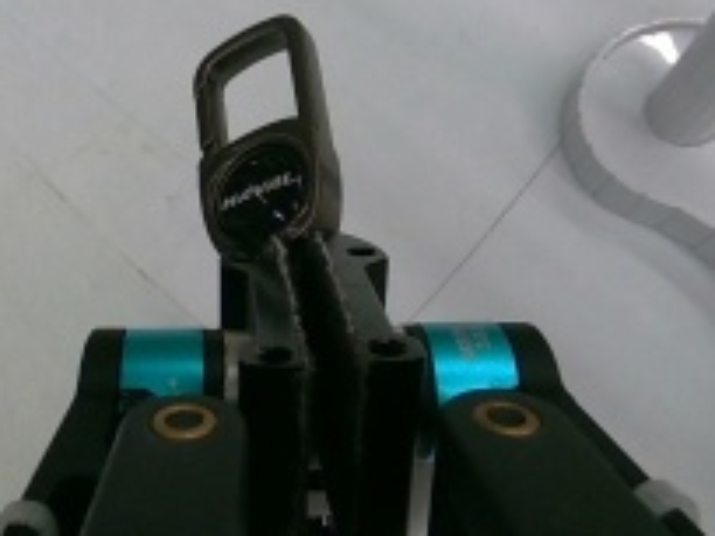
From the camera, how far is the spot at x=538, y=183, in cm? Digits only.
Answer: 24.0
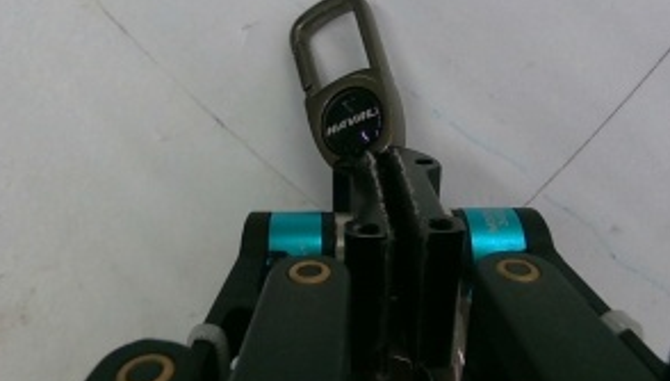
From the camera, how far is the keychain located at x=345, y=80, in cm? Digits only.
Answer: 9.6
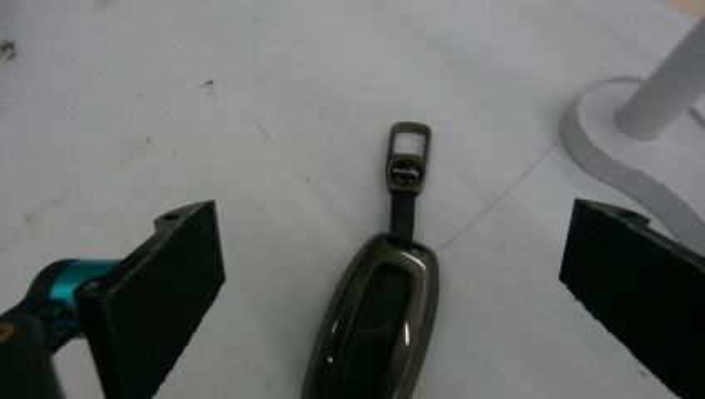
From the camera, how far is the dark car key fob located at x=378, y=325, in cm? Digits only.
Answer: 13.9
